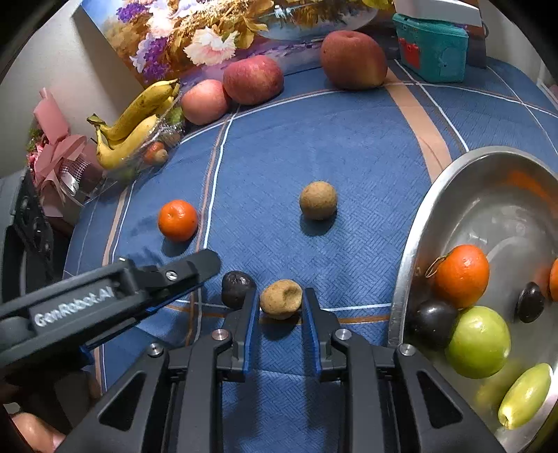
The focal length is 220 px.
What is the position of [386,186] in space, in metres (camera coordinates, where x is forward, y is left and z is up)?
(0.133, -0.076, 0.038)

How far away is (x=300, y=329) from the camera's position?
12.8 cm

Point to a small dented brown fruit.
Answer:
[281,299]

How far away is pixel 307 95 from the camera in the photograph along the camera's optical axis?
0.672 ft

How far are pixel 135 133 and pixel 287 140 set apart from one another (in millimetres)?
228

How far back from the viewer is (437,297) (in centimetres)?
9.1

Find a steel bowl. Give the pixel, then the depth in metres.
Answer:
(412, 237), 0.093 metres

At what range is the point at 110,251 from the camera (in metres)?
0.264

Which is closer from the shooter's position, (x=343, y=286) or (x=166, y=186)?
(x=343, y=286)

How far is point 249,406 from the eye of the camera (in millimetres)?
118

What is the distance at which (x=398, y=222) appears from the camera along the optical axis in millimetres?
123

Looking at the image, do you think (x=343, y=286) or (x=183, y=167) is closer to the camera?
(x=343, y=286)

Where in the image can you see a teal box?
(432, 52)

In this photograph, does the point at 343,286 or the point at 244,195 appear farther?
the point at 244,195

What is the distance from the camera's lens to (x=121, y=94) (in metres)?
0.259

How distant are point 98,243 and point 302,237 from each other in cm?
39.1

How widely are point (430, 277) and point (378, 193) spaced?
0.067 metres

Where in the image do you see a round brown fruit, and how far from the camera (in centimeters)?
(318, 200), 13.2 centimeters

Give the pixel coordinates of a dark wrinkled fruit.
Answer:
[237,289]

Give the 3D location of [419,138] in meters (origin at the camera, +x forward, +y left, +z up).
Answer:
(0.131, -0.114, 0.082)

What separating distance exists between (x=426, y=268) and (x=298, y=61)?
30.3 centimetres

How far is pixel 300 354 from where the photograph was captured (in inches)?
4.78
